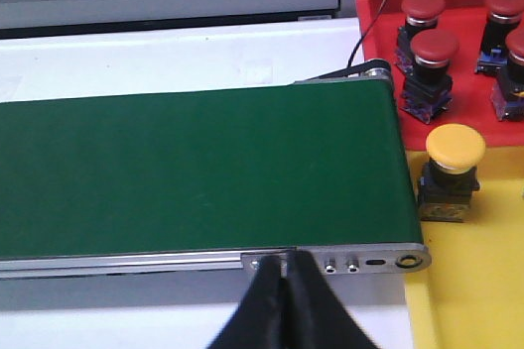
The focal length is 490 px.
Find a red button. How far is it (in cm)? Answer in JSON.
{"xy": [422, 5], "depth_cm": 43.2}
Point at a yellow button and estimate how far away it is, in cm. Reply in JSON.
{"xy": [456, 145], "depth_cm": 32.3}
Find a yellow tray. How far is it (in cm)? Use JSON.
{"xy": [506, 305], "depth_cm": 32.6}
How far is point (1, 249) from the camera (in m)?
0.313
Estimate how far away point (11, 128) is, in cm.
38.8
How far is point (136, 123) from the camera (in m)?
0.377
